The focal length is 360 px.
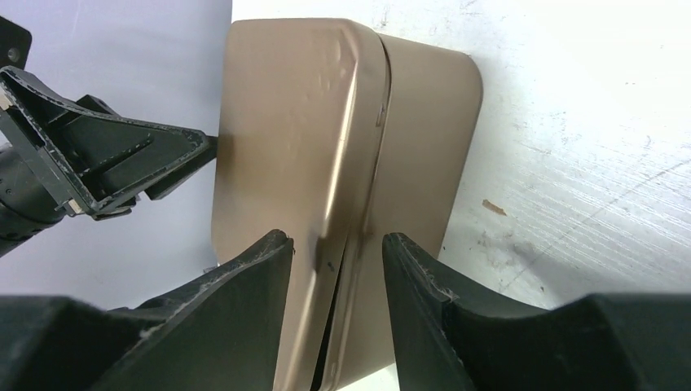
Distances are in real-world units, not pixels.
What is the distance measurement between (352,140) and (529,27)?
8.5 cm

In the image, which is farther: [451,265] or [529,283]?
[451,265]

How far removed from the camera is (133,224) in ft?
1.692

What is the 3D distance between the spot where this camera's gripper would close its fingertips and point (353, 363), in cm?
6.3

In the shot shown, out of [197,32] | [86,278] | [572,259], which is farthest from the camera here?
[86,278]

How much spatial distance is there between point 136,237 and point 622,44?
0.587m

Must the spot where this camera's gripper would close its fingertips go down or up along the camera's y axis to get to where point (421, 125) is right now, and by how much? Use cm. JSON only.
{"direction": "up", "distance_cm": 4.6}

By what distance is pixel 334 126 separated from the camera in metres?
0.128

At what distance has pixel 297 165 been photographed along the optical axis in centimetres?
15.1

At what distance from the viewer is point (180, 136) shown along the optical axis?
0.236m

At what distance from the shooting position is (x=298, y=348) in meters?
0.147

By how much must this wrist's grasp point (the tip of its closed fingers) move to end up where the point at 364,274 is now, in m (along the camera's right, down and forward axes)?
(0.012, 0.016, 0.001)

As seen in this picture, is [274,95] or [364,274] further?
[274,95]

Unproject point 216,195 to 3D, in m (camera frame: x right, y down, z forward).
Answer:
(-0.093, 0.001, 0.259)

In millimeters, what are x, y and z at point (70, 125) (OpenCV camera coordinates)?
(-172, -44, 220)

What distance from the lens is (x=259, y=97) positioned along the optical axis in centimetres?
18.9

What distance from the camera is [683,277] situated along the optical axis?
106 mm

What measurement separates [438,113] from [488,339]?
112mm

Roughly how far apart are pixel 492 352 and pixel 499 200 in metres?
0.116

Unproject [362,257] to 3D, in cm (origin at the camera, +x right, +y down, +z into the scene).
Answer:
(0.8, 2.6, 14.6)

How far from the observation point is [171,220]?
0.544m

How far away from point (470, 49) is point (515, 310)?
132 mm

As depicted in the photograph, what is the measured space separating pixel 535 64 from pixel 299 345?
14.7cm

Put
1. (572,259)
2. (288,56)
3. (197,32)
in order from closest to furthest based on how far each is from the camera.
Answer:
(572,259) < (288,56) < (197,32)

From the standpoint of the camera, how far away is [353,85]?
0.120 metres

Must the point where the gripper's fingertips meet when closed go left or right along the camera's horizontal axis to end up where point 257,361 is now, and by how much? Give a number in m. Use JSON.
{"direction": "left", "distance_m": 0.020}

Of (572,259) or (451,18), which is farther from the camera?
(451,18)
